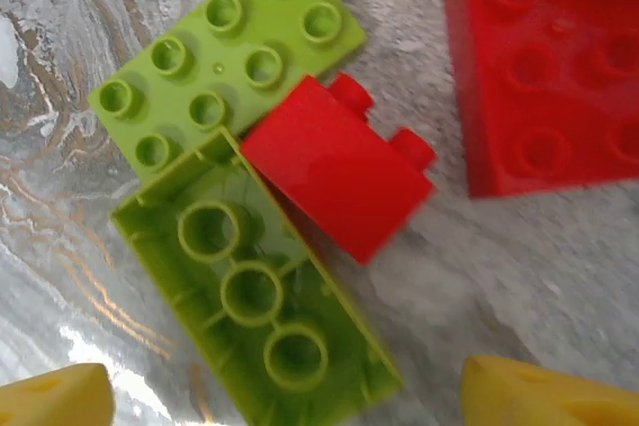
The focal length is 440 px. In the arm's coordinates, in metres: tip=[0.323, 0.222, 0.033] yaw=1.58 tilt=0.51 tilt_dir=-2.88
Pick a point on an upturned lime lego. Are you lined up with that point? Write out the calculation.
Upturned lime lego: at (257, 304)
Where the gripper would land: (285, 380)
Gap right in the image ≈ -0.006 m
Gap up in the image ≈ 0.016 m
Image right, in the arm's axes = (cos(yaw), sin(yaw)) = (cos(1.58), sin(1.58)) = (-0.009, 1.000)
Image up, in the arm's axes = (-sin(yaw), cos(yaw)) = (-1.000, -0.009)
Move = gap right × image right + gap up × image up = -0.006 × (-0.009, 1.000) + 0.016 × (-1.000, -0.009) = (-0.016, -0.006) m
New position = tip + move = (0.323, 0.222) + (-0.016, -0.006) = (0.307, 0.216) m
Length of the move = √((-0.016)² + (-0.006)²) = 0.017 m
Lined up (within 0.02 m)? 0.017 < 0.02, so yes
